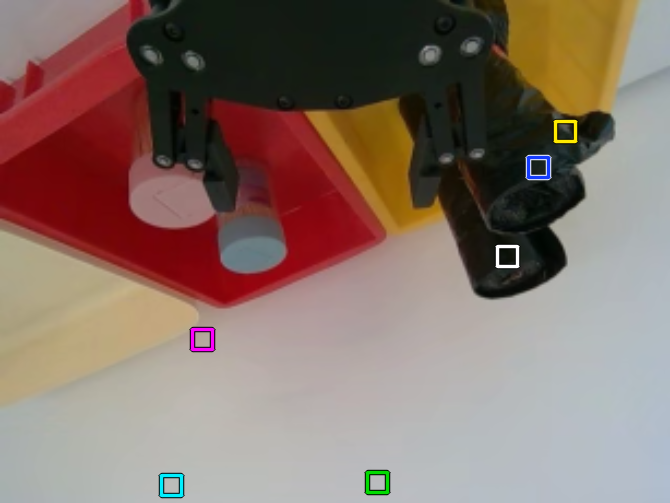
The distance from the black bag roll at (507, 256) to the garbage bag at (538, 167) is 0.08 metres.
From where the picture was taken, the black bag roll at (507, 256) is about 0.22 metres away.
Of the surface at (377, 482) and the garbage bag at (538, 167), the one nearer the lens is the garbage bag at (538, 167).
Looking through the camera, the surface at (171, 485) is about 0.40 metres away.
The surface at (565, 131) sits 0.15 metres from the camera.
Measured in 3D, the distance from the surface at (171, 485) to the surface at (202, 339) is 0.15 metres.
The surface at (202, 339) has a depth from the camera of 0.47 metres.
